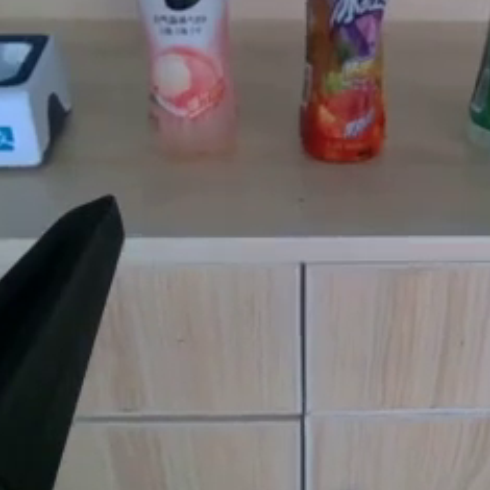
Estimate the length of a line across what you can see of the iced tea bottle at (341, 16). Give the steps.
True span ≈ 5.1 cm
Endpoints: (307, 16), (384, 16)
Apparent span = 384 − 307 = 77 px
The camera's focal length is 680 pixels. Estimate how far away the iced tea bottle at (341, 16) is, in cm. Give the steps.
Distance from the camera = focal length × true span ÷ apparent span = 680 × 5.1 ÷ 77 = 45.0 cm
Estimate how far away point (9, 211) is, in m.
0.419
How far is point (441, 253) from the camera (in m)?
0.399
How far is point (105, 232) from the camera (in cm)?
11.4
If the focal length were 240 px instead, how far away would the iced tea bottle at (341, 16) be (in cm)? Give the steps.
Distance from the camera = focal length × true span ÷ apparent span = 240 × 5.1 ÷ 77 = 15.9 cm
